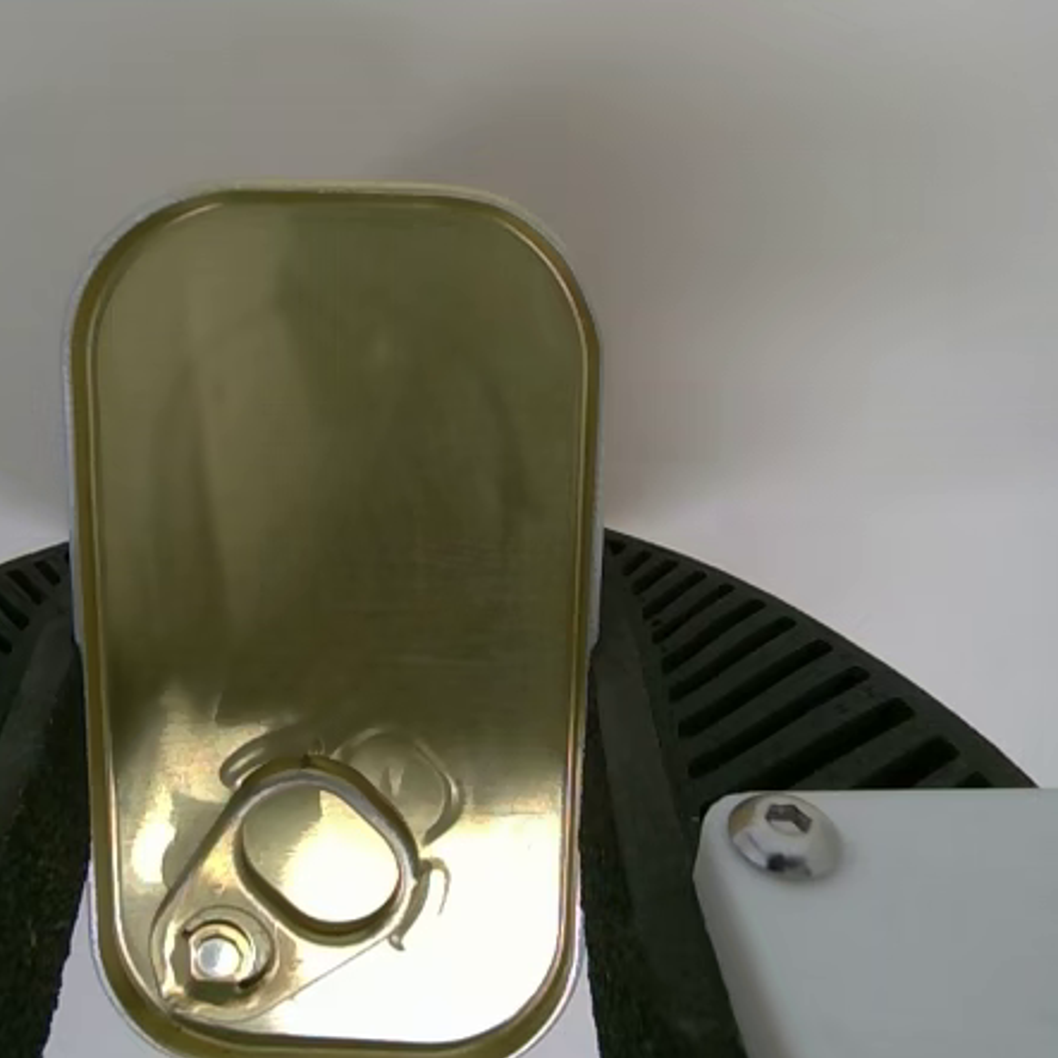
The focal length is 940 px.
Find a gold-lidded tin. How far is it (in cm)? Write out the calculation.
Location: (337, 476)
Edges: (77, 630), (595, 630)
Size in pixels = 595 − 77 = 518 px
True size ≈ 5.2 cm
Distance from the camera = focal length × true size ÷ size in pixels = 940 × 5.2 ÷ 518 = 9.4 cm
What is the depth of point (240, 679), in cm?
9.5
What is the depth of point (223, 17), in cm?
14.0
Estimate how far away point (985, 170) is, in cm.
14.2
